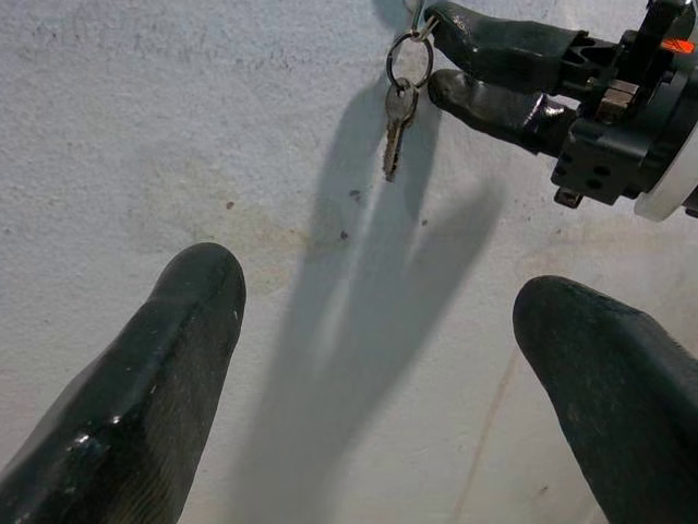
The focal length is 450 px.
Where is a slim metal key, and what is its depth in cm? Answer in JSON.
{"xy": [404, 95], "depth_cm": 22.4}
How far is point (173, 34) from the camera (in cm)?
17.7
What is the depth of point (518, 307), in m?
0.104
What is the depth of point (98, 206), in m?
0.198
